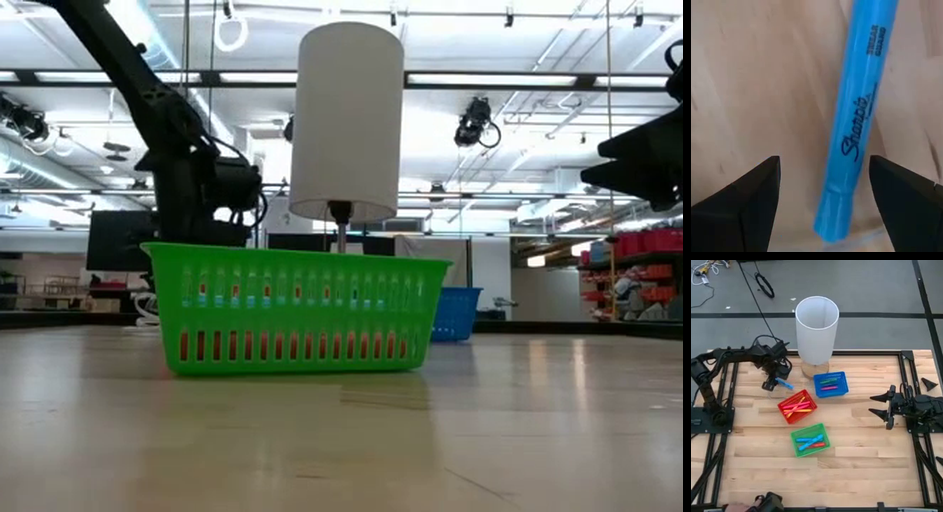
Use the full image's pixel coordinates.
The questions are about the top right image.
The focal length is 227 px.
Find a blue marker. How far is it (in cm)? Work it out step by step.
Position in the image: (855, 126)
Edge pixels: (835, 115), (871, 123)
Size in pixels = √((871 − 835)² + (123 − 115)²) = 37 px
Real size ≈ 1.6 cm
Distance from the camera = focal length × real size / size in pixels = 227 × 1.6 / 37 = 9.8 cm
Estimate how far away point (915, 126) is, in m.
0.11
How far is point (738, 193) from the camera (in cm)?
6.8
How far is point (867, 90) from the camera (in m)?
0.10
